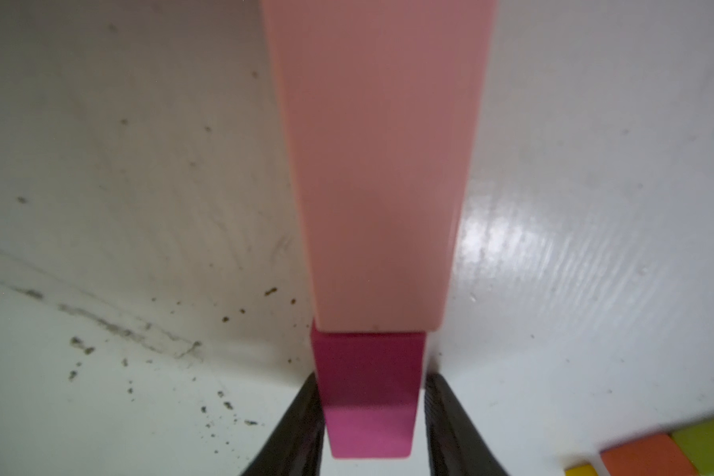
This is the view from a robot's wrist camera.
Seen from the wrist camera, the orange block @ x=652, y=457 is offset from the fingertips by 0.121 metres to the right.
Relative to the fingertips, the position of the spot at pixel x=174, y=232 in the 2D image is higher.
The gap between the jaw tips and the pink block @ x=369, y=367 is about 0.032 metres.
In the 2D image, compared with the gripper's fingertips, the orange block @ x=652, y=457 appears lower.
